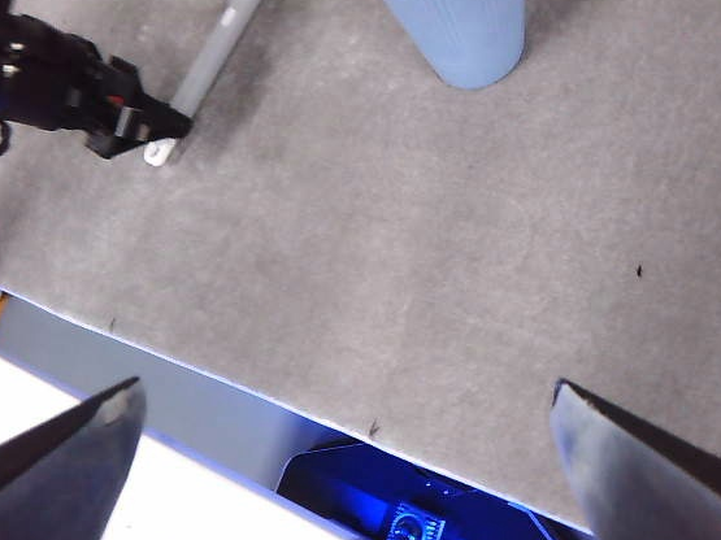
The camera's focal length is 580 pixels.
sideways + vertical offset from gripper axis to the cup brush at column 213, row 55
Tell me briefly.
Answer: Just 10.6 centimetres to the left and 7.0 centimetres up.
What's the forward offset of the cup brush at column 213, row 55 from the fingertips along the tool axis? Tell me briefly.
Answer: Something like 37.3 centimetres.
